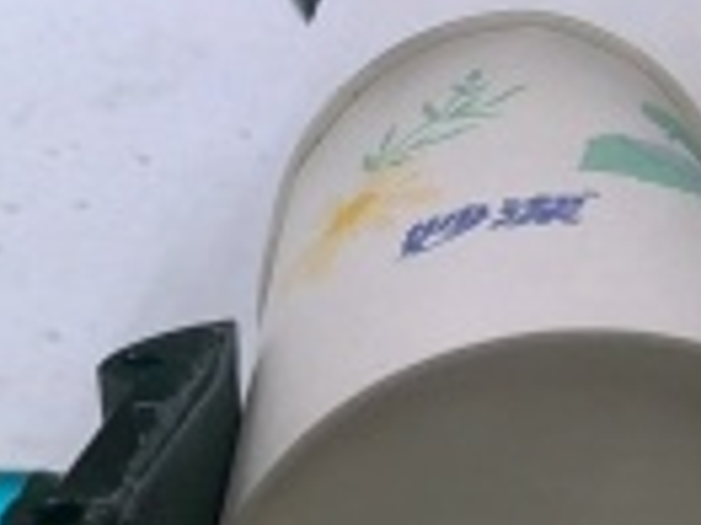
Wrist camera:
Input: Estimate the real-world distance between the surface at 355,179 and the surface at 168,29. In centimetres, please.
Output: 32.3
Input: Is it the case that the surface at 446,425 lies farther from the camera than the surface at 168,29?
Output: no
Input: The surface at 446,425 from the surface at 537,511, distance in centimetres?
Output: 0.8
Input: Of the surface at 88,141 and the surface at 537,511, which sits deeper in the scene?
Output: surface at 88,141
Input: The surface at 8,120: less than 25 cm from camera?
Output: no
